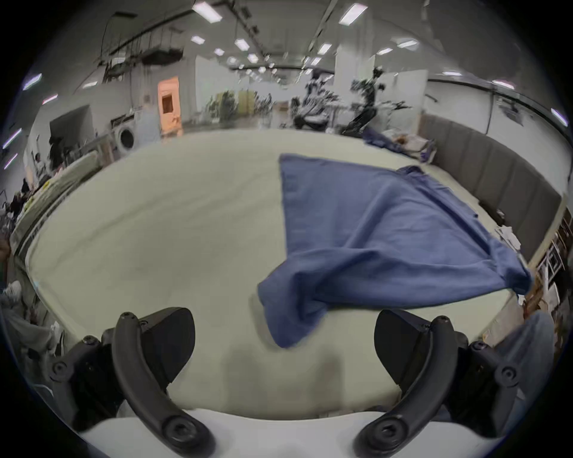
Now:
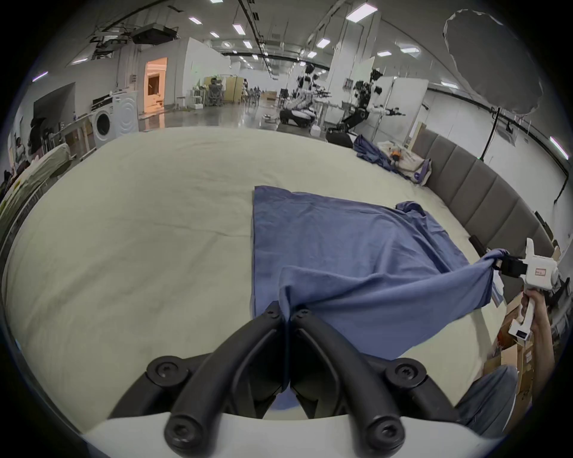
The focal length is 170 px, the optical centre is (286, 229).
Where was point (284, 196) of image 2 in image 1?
[307, 158]
